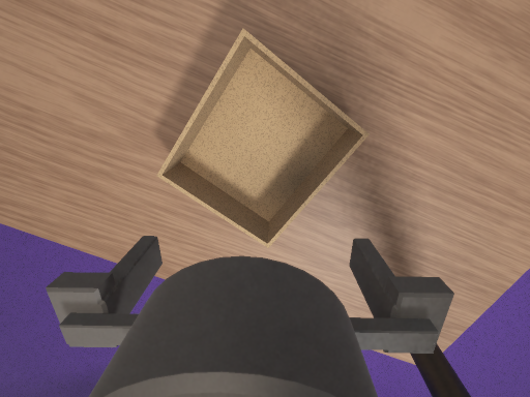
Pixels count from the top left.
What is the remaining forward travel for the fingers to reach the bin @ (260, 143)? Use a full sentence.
The axial distance from the jaws to the bin @ (260, 143) is 250 millimeters.
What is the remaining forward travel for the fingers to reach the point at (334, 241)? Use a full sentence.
The axial distance from the jaws to the point at (334, 241) is 252 millimeters.
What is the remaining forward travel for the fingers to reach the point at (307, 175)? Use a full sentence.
The axial distance from the jaws to the point at (307, 175) is 249 millimeters.
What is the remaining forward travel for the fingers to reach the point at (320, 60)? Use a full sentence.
The axial distance from the jaws to the point at (320, 60) is 251 millimeters.
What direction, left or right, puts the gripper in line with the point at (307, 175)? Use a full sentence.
The point at (307, 175) lies to the gripper's right.
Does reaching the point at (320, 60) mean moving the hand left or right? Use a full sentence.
To grasp the point at (320, 60), the jaws have to slide right.
